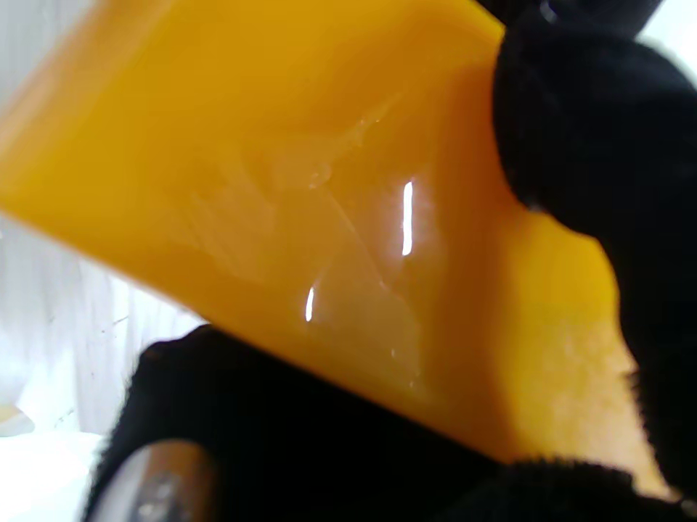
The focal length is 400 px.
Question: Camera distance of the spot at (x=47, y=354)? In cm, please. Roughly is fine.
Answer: Approx. 27 cm.

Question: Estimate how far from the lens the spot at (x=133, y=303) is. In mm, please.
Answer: Approx. 342 mm.

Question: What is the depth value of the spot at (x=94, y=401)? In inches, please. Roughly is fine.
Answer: Approx. 14 in.

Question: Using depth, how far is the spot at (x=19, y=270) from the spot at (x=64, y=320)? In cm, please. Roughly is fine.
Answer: Approx. 6 cm.

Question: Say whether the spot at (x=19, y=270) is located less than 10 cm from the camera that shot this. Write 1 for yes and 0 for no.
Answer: 0

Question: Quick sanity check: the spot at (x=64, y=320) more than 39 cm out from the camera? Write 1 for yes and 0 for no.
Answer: 0

